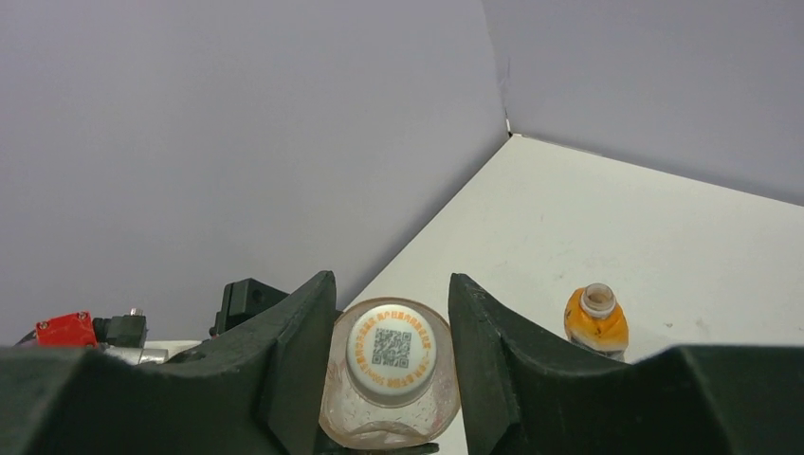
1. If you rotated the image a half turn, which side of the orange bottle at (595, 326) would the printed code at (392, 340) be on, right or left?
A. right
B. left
A
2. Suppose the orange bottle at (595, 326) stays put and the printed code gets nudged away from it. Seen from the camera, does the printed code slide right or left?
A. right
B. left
B
